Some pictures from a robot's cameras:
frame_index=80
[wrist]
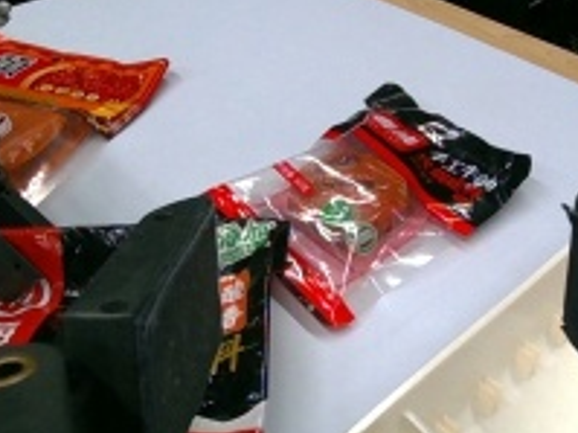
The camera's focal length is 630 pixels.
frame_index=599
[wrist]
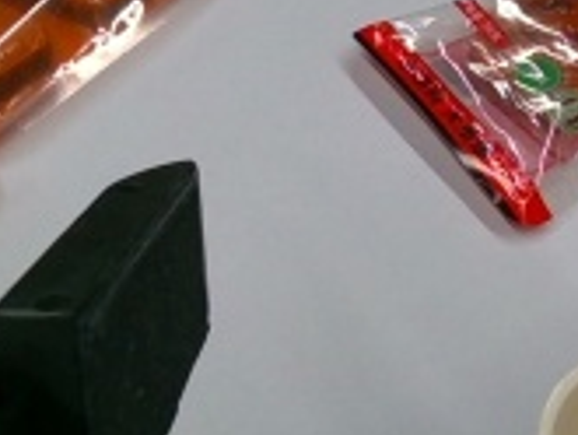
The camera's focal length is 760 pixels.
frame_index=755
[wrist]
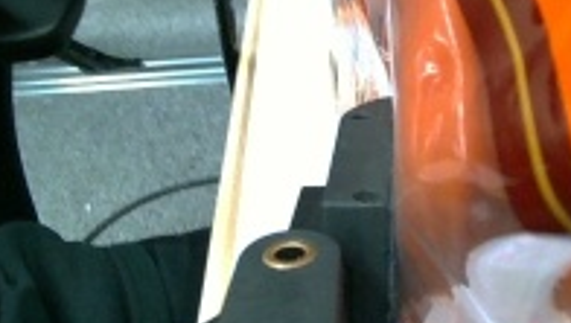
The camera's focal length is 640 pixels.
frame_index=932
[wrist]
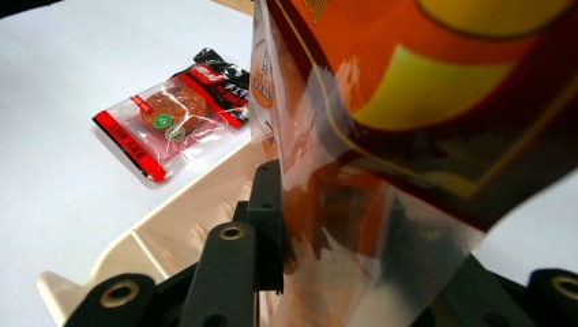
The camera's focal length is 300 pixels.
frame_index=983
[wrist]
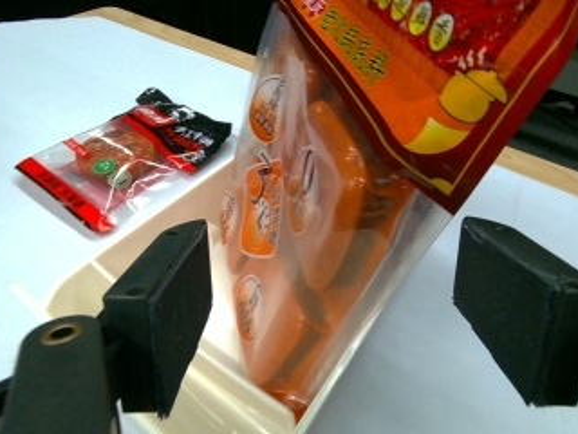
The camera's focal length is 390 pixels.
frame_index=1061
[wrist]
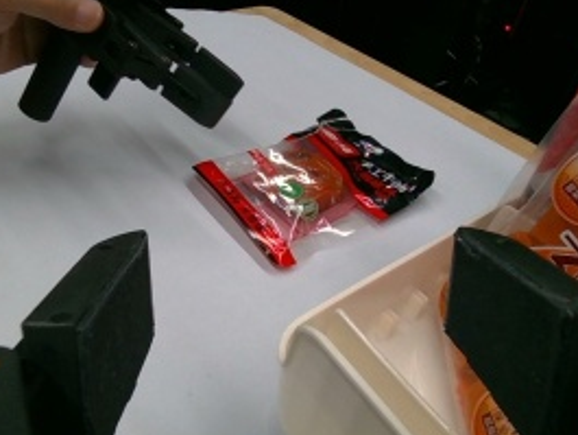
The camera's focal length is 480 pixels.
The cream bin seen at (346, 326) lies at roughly 192 mm from the camera.
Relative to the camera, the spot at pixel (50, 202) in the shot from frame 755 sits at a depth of 1249 mm.
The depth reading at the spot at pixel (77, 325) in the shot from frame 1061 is 64 mm.
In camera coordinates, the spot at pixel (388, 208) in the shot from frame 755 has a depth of 77 mm.
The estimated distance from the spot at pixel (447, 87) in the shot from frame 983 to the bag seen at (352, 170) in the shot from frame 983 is 37 mm.
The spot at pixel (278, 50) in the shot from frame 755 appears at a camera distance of 365 mm.
